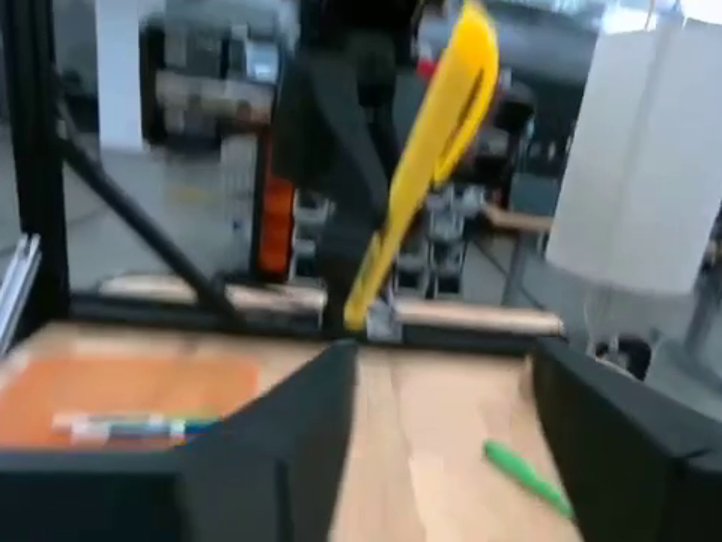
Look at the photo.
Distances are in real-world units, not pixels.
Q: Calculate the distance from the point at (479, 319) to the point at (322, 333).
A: approximately 0.260 m
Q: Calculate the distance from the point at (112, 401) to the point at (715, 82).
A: approximately 0.623 m
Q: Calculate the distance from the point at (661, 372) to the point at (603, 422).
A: approximately 2.945 m
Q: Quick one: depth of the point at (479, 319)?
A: approximately 0.751 m
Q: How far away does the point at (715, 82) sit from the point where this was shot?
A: approximately 0.398 m
